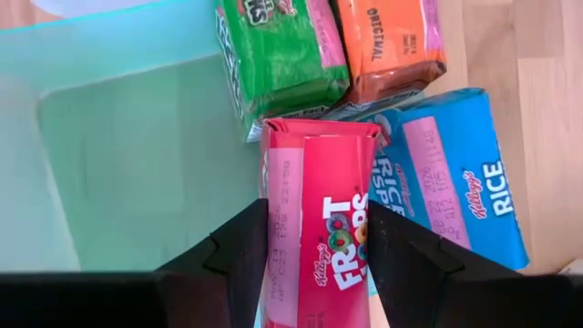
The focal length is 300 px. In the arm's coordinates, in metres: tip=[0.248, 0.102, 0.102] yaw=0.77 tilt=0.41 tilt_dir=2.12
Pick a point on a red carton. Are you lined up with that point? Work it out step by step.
Red carton: pixel (319, 151)
Spot straight below the gripper: (318, 212)
Offset right in the picture ~ -0.003 m
Offset up in the picture ~ 0.021 m
Picture right, in the arm's axes = (cos(yaw), sin(yaw)) = (cos(0.77), sin(0.77)) = (0.718, 0.696)
Picture up, in the arm's axes = (-sin(yaw), cos(yaw)) = (-0.696, 0.718)
Move = offset right * picture right + offset up * picture up = -0.003 * (0.718, 0.696) + 0.021 * (-0.696, 0.718) = (-0.017, 0.013) m
New position = tip + move = (0.248, 0.102) + (-0.017, 0.013) = (0.231, 0.115) m
Length of the move = sqrt((-0.017)**2 + 0.013**2) = 0.021 m
Lined up (within 0.02 m)? 0.021 >= 0.02, so no
